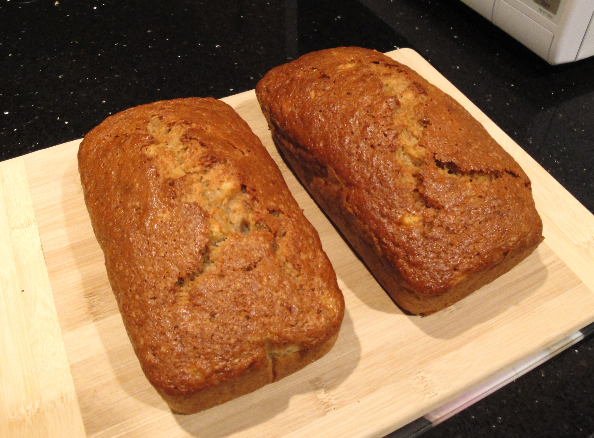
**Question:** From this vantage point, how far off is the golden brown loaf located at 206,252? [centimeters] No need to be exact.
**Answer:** 41 cm, roughly.

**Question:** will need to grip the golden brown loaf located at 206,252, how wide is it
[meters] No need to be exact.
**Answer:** Close to 0.12 m.

